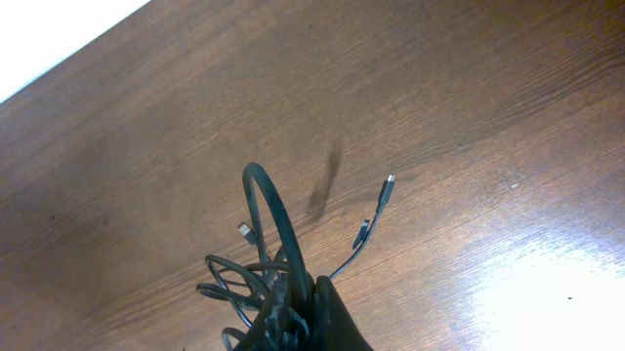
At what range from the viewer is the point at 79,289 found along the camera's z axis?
46.5 centimetres

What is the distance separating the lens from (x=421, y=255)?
0.383 metres

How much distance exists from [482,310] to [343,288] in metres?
0.164

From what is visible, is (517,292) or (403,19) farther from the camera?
(403,19)

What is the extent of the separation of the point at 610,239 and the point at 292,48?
0.443 metres

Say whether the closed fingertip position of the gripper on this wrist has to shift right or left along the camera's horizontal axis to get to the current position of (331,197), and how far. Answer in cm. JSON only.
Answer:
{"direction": "right", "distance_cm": 2.8}

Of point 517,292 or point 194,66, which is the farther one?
point 194,66

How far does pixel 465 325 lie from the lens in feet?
1.210

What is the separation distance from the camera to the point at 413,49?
404mm

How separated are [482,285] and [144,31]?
0.585 m

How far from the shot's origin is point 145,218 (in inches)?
17.86

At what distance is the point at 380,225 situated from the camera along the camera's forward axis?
1.295 ft

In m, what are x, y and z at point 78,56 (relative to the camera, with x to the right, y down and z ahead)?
(-0.367, -0.189, 0.498)

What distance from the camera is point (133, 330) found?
444 millimetres

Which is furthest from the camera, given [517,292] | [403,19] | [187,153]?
[187,153]

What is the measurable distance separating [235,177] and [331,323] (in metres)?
0.385

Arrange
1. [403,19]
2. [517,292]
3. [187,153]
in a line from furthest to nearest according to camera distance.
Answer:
[187,153] → [403,19] → [517,292]

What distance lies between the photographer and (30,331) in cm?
47.4

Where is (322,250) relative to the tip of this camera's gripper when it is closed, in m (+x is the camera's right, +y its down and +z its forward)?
(0.017, 0.061, 0.310)

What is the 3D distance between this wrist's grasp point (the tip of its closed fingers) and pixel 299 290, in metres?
0.013

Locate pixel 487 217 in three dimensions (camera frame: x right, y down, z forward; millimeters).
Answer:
(211, 51, 373)

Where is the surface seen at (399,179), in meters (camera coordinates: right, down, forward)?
(0.112, 0.006, 0.395)

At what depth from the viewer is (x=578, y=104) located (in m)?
0.365

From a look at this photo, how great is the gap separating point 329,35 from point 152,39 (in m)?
0.269

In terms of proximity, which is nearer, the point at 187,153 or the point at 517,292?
the point at 517,292

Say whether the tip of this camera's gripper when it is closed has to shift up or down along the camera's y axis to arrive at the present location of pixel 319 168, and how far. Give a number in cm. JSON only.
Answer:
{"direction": "up", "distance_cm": 4.4}

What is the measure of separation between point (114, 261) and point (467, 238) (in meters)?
0.481
